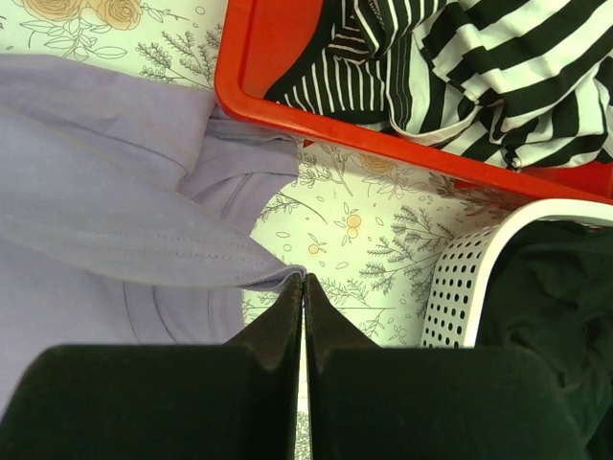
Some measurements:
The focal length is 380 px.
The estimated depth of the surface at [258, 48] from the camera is 28 centimeters.
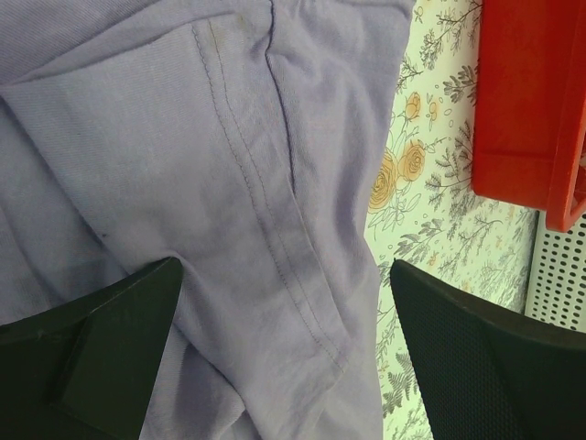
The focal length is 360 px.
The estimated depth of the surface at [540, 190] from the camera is 27 centimeters.
